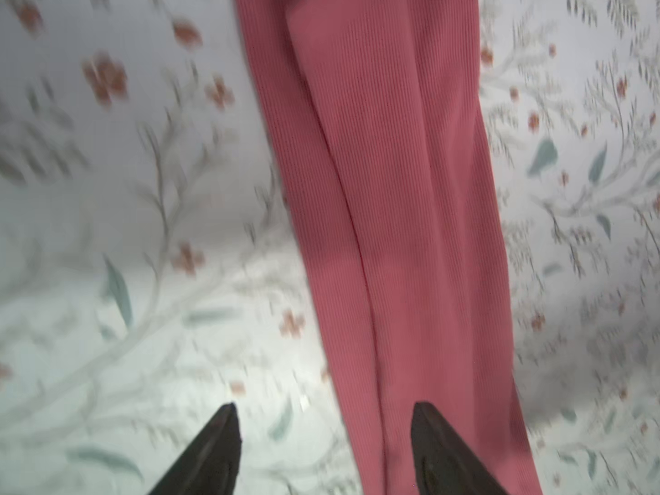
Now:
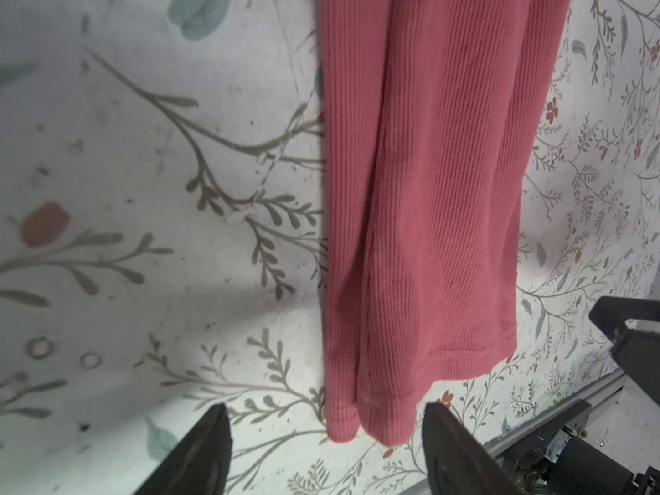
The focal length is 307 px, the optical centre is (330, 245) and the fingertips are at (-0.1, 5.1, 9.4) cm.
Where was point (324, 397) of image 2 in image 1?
out of view
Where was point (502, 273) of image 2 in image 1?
[511, 446]
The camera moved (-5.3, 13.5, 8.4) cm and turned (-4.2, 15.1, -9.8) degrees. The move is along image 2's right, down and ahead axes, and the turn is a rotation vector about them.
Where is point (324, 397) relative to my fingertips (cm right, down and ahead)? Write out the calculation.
In image 1: out of view, so can't triangulate
Depth by eye ≈ 14.2 cm
Right of the camera ≈ -0.3 cm
Down from the camera ≈ 6.6 cm
Offset = (right, down, depth) - fingertips = (-0.3, 6.6, 14.2) - (-0.1, 5.1, 9.4) = (-0.2, 1.5, 4.8) cm
Would the fingertips close on that exact spot? no
